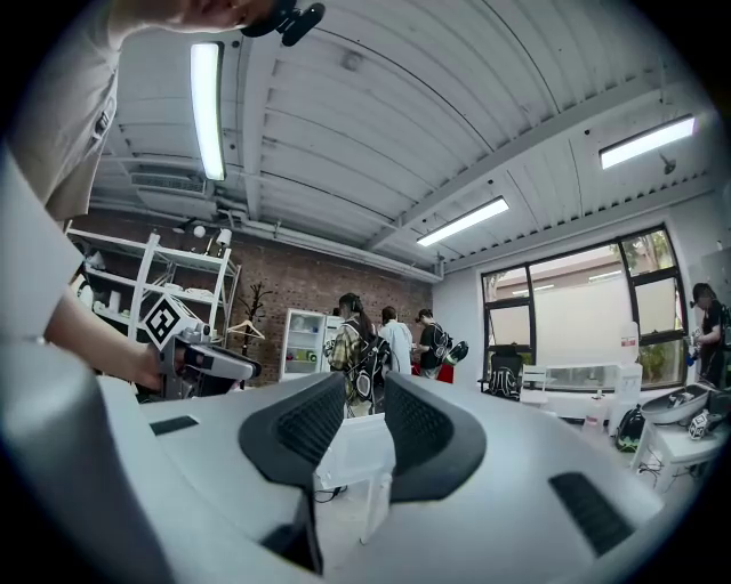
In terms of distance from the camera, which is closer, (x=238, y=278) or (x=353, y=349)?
(x=353, y=349)

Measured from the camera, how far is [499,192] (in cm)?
160.5

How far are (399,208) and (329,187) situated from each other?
37.97 inches

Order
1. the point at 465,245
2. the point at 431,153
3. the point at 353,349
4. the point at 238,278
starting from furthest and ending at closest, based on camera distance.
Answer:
1. the point at 465,245
2. the point at 238,278
3. the point at 431,153
4. the point at 353,349

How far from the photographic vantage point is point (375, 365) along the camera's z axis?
3.653 ft

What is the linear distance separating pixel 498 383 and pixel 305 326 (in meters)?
2.930

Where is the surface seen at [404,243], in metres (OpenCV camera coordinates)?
(0.738, -0.881, 3.171)

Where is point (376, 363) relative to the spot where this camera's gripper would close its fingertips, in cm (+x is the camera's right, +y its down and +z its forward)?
(7.7, 45.2, 101.5)

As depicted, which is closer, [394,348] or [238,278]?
[394,348]

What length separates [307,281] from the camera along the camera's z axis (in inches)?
107.52

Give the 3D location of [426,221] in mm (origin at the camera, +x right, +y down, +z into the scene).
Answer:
(922, -1036, 2444)

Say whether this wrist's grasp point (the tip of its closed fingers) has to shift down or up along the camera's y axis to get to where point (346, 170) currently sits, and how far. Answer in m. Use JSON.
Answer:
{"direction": "up", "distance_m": 1.365}

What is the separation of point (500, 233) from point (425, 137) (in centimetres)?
214.8

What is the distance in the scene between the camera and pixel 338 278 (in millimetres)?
3016

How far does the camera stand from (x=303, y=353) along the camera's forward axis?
2198 millimetres

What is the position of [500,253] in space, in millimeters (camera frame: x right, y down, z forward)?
(2527, -675, 2714)

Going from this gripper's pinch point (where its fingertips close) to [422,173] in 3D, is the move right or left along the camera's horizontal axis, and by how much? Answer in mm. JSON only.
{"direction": "right", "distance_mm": 612}

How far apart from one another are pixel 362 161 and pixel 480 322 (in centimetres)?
340.9

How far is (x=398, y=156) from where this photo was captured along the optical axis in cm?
144.5

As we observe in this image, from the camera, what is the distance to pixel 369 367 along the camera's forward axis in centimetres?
110.0

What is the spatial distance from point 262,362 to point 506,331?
427.3 cm

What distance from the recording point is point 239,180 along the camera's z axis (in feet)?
5.694

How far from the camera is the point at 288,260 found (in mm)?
2626

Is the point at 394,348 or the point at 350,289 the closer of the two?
the point at 394,348

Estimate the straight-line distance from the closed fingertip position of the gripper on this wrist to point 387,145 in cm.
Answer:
188.0

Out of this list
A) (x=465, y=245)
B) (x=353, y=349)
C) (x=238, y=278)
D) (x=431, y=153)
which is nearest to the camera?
(x=353, y=349)

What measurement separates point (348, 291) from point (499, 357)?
2814 mm
